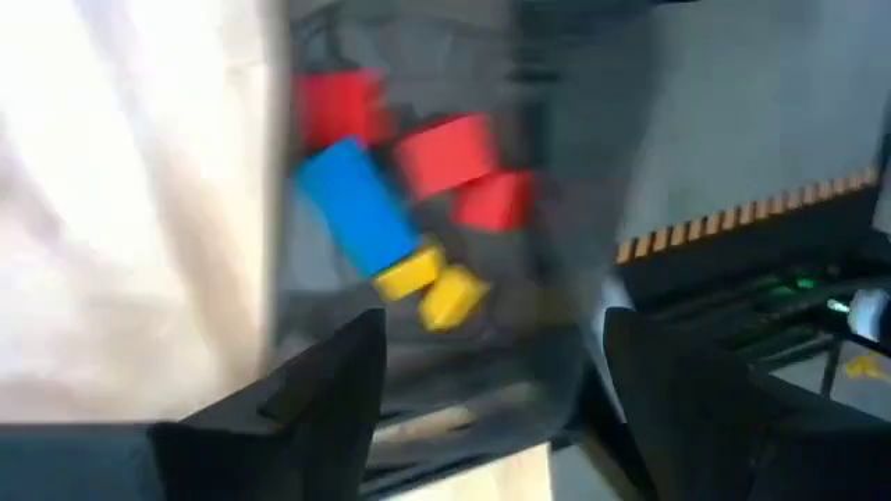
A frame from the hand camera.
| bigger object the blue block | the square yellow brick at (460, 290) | the blue block |
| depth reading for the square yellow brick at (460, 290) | 10 inches |
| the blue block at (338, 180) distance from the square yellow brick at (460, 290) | 4 inches |
